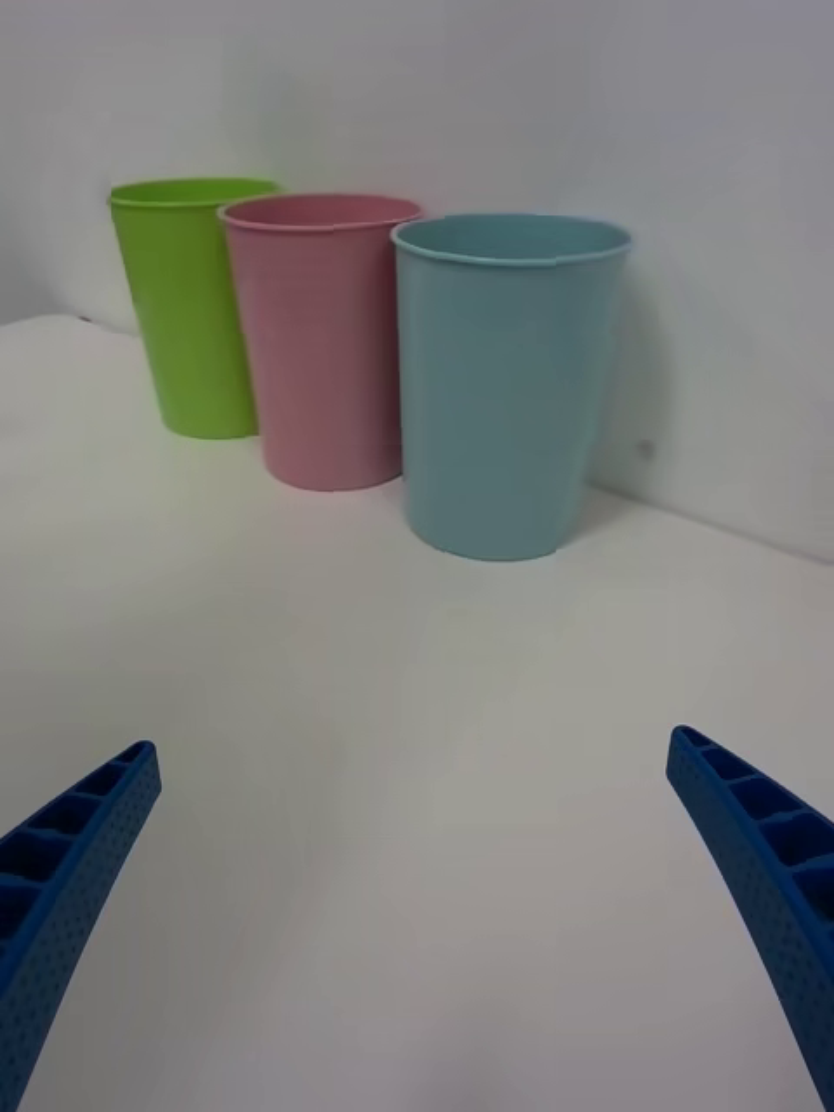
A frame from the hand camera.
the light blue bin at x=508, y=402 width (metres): 0.149
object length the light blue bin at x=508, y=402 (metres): 0.265
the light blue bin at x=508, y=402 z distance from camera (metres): 0.455
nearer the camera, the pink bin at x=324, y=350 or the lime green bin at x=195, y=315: pink bin
